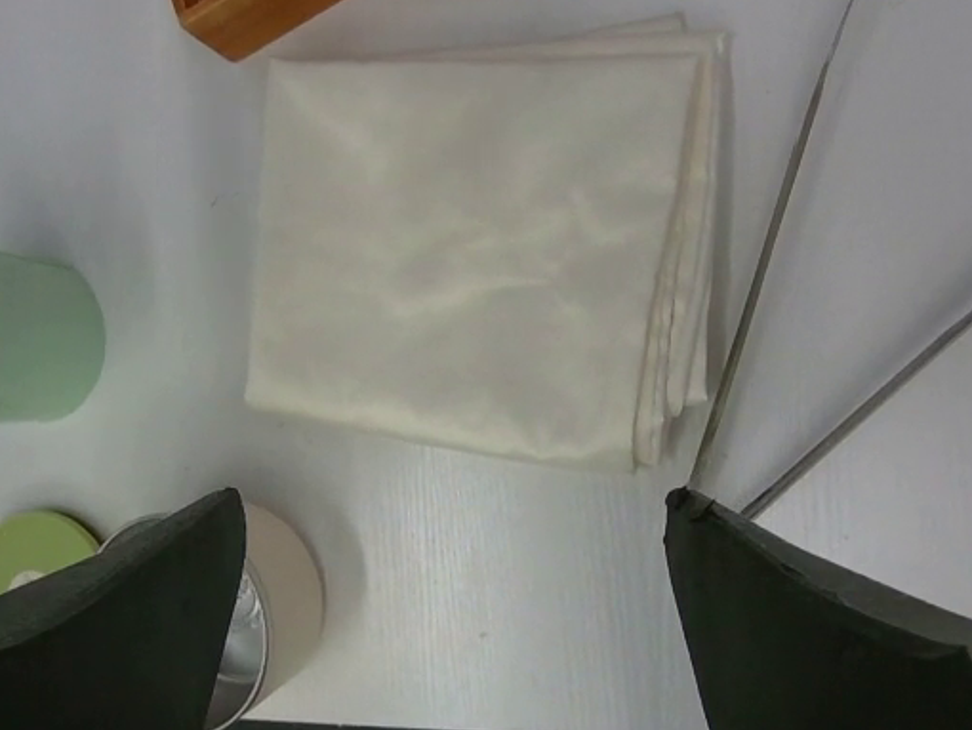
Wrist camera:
Does the left side of the frame lie nearer to the lime-green round lid seen at (x=31, y=546) than the right side does?
a. yes
b. no
=> a. yes
If the robot was trying to centre the lime-green round lid seen at (x=31, y=546), did its aim overshoot to the right?
a. yes
b. no
=> a. yes
